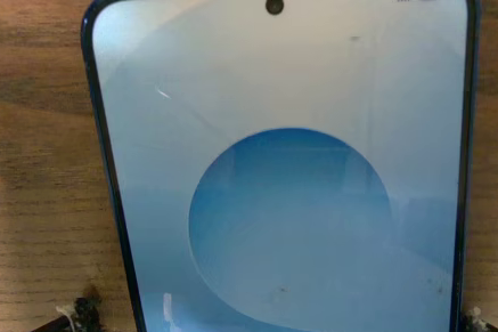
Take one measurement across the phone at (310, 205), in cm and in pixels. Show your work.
Real size ≈ 8.2 cm
Edges: (113, 205), (465, 205)
Apparent size = 465 − 113 = 352 px
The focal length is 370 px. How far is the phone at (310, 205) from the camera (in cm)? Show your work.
Depth = focal length × real size ÷ apparent size = 370 × 8.2 ÷ 352 = 8.6 cm
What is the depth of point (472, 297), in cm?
9.3
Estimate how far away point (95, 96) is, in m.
0.08
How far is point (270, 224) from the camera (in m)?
0.09
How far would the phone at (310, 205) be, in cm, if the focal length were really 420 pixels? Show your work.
Depth = focal length × real size ÷ apparent size = 420 × 8.2 ÷ 352 = 9.8 cm
